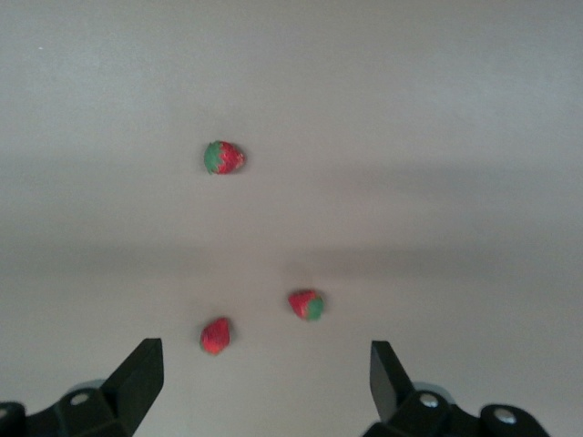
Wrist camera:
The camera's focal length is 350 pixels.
farther from camera (the spot at (434, 366) vs the spot at (74, 79)): the spot at (434, 366)
the spot at (447, 50) observed depth: 318 mm
the spot at (536, 218) depth estimate: 364 mm
the spot at (206, 46) depth: 314 mm
camera-to-spot at (284, 207) distance: 357 mm
sensor-to-spot at (50, 185) distance: 345 mm
